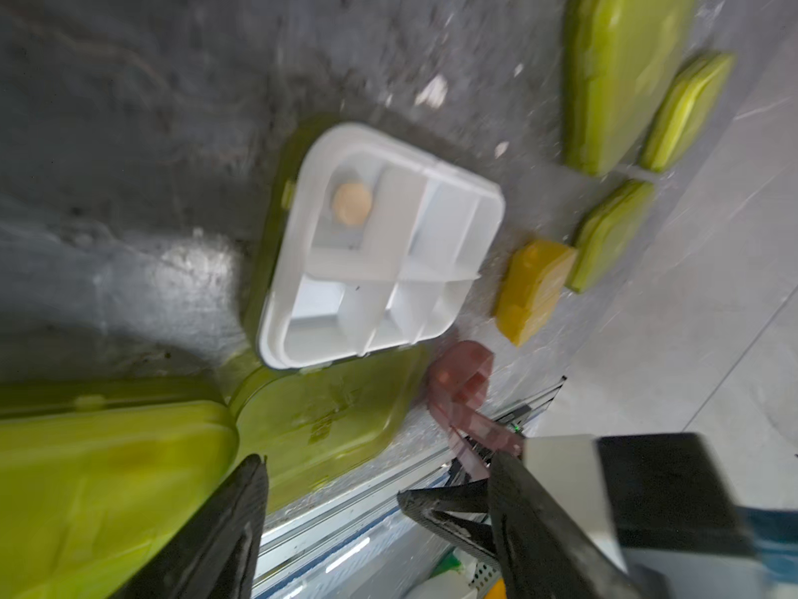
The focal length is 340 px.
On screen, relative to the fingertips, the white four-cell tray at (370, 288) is higher.
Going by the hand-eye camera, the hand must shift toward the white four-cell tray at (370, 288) up.
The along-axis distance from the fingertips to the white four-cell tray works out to 1.0 inches.
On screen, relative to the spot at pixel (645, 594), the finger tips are higher.
